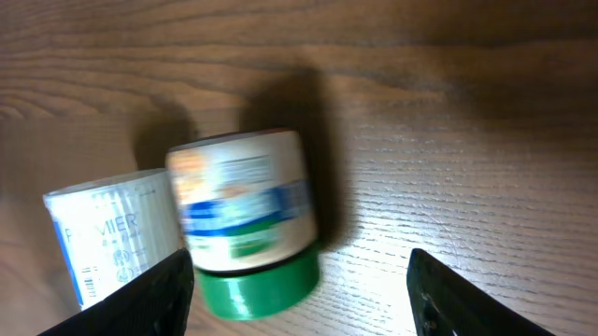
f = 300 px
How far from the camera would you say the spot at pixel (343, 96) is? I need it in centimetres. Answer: ~16 cm
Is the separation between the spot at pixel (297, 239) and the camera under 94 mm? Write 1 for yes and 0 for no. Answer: 0
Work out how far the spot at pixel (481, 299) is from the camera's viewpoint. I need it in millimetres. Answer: ~63 mm
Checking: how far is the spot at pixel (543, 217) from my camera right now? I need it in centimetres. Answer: ~13 cm
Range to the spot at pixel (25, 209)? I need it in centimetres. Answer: ~40 cm
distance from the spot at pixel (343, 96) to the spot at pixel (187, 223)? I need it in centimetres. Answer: ~10 cm
